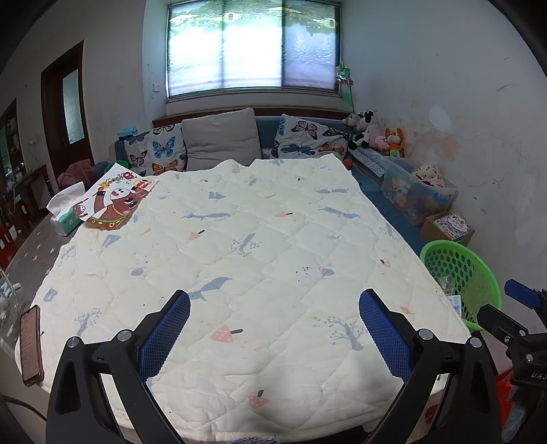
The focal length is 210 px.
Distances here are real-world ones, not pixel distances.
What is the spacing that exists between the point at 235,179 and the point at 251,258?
0.314m

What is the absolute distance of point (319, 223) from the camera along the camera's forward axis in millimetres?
407

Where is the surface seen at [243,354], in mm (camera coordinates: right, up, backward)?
(-32, -135, -203)

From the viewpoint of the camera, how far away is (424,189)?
803mm

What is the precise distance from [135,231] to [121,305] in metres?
0.196

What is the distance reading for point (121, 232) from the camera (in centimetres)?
38.1

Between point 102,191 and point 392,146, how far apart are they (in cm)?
165.3

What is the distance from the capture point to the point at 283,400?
160 millimetres

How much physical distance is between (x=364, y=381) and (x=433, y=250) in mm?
401

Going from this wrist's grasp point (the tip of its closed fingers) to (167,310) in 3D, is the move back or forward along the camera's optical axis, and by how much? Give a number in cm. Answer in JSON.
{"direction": "back", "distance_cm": 4.8}

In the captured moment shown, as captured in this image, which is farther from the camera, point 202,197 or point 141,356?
point 202,197

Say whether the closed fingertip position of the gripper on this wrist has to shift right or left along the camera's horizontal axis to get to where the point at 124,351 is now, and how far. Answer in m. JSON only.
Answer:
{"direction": "left", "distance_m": 0.051}

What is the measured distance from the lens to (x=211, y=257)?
327 mm

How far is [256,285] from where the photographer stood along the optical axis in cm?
28.4

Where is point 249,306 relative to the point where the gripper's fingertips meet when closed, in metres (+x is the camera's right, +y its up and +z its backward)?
(-0.029, -0.060, -0.125)

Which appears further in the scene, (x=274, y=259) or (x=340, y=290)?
(x=274, y=259)

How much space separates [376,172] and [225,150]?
1.106m

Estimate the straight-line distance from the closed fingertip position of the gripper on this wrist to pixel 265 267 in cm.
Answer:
18.2

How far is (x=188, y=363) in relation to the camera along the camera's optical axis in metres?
0.188

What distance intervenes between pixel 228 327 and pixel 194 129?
1604 millimetres

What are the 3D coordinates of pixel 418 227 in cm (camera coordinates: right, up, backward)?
(75.3, 2.7, -89.8)

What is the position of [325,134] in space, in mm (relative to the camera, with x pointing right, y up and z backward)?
(423, 784, -1516)

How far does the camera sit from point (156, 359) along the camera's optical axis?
0.204 ft

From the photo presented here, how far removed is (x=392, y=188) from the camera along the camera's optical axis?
1.059 meters

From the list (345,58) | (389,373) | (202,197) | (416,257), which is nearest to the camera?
(389,373)

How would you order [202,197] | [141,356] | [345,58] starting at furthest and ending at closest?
[345,58] > [202,197] > [141,356]

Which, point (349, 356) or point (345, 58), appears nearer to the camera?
point (349, 356)
